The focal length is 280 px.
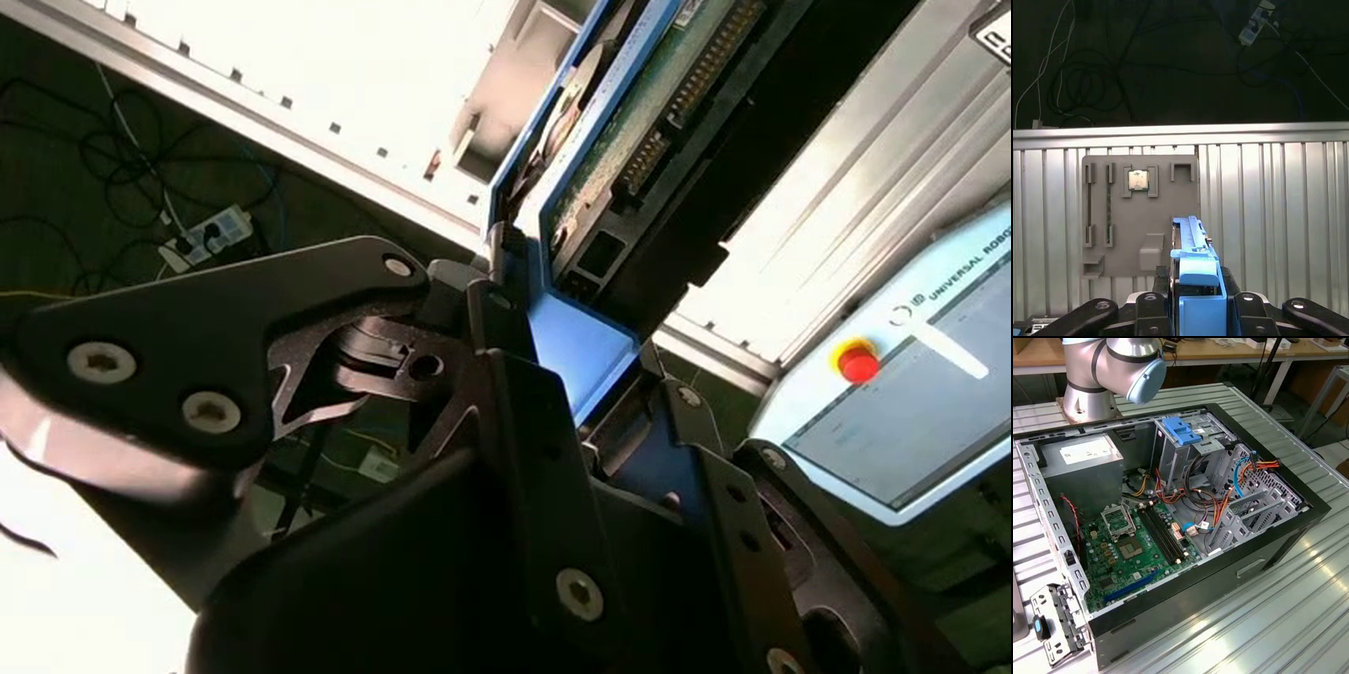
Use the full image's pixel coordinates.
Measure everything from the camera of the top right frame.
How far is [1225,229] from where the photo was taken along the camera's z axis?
0.503m

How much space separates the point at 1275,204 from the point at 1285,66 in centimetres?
108.4

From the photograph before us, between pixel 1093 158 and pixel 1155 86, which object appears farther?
pixel 1155 86

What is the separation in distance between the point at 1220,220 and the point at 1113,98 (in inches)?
39.96

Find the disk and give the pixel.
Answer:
(1197, 268)

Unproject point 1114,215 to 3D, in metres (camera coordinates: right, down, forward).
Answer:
(-0.117, 0.085, 0.490)

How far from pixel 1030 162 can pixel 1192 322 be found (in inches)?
18.71

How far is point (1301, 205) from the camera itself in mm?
508

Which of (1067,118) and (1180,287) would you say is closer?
(1180,287)

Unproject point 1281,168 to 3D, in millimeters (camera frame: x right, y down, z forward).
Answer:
(185, 2, 510)

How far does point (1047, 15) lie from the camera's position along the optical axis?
134.1 cm

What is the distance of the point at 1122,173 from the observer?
0.489 meters

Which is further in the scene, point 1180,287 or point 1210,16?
point 1210,16

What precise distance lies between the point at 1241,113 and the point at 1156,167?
3.173ft

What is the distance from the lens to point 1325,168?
1.681 feet

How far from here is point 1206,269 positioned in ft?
0.421

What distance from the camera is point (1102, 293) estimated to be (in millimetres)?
493

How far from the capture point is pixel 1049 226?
0.495m
